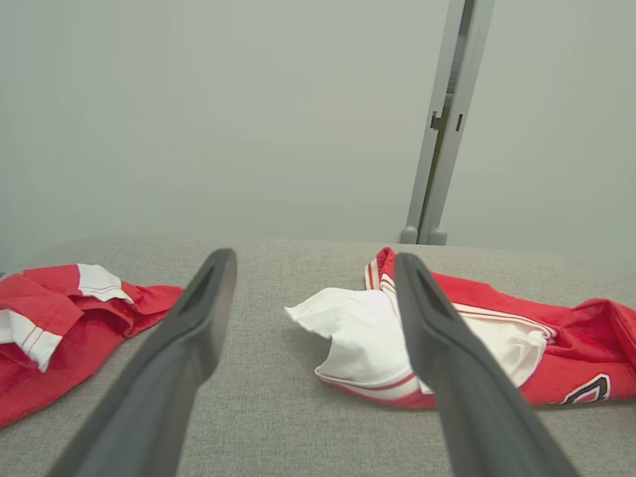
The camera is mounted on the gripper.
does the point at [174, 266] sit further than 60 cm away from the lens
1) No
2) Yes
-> 1
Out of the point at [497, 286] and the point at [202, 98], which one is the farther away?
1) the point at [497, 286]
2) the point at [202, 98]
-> 2
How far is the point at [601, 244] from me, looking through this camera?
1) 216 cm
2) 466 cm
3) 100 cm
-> 3
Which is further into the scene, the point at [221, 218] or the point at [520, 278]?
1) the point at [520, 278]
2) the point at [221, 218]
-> 2
